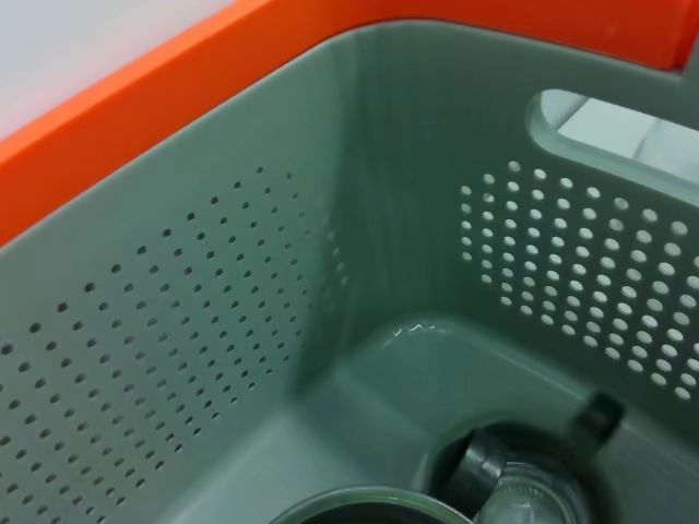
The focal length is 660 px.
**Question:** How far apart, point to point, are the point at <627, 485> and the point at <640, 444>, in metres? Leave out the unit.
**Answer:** 0.020

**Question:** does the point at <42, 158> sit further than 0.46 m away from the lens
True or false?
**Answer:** false

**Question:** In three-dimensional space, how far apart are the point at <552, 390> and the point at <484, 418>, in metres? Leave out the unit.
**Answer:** 0.035

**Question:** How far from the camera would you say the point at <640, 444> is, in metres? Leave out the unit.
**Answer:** 0.295

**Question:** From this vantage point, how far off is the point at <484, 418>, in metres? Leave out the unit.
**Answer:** 0.314

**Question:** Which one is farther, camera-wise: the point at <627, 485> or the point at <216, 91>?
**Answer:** point at <627, 485>

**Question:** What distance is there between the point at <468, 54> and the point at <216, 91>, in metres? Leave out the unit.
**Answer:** 0.085

